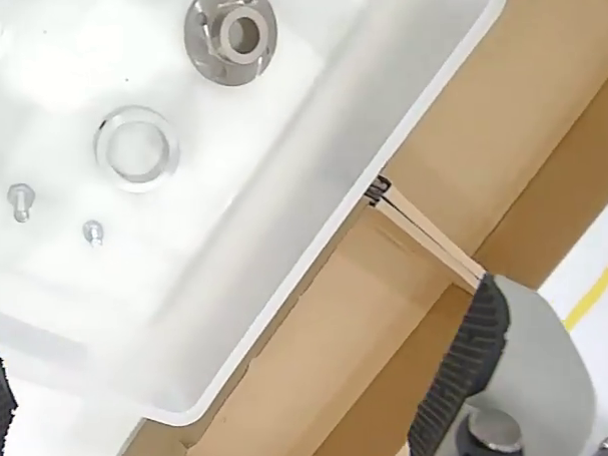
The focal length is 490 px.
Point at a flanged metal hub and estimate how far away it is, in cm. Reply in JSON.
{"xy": [230, 33], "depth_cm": 26.4}
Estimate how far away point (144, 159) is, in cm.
30.1
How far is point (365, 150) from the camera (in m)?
0.263
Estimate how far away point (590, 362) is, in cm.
203.1
